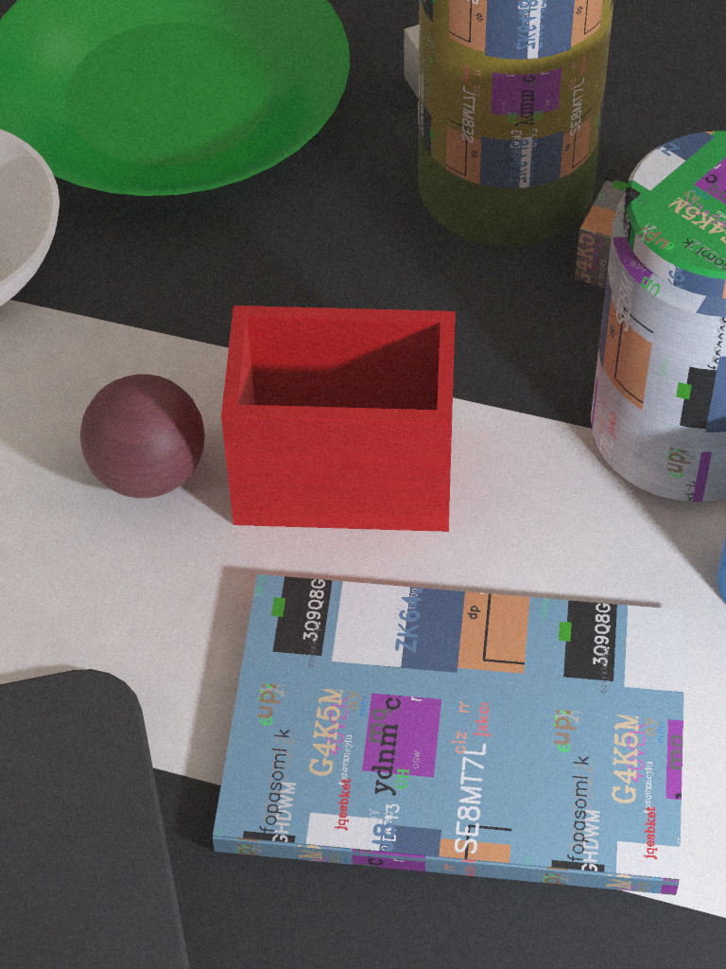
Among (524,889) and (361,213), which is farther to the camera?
(361,213)

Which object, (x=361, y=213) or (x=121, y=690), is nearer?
(x=121, y=690)

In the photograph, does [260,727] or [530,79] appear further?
[530,79]

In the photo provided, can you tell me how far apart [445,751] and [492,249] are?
0.939 ft

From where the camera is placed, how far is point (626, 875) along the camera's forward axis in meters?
0.81

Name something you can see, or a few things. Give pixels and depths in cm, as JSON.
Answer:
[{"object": "ball", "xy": [142, 435], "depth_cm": 89.3}, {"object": "bin", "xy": [338, 444], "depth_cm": 87.3}]

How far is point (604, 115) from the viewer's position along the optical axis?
3.520 ft

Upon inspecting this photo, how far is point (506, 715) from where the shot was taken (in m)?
0.85

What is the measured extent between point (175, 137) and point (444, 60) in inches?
7.04

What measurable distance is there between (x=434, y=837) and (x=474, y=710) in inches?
2.36

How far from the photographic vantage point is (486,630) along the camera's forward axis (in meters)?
0.88

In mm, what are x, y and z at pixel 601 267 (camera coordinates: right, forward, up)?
(113, 992, 103)

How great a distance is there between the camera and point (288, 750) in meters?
0.84

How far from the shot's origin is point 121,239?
1027 millimetres

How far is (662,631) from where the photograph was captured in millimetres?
873

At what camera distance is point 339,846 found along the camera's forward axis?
81.7cm

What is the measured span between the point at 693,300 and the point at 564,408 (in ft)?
0.48

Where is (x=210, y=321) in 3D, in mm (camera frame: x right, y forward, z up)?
(-73, 995, 78)
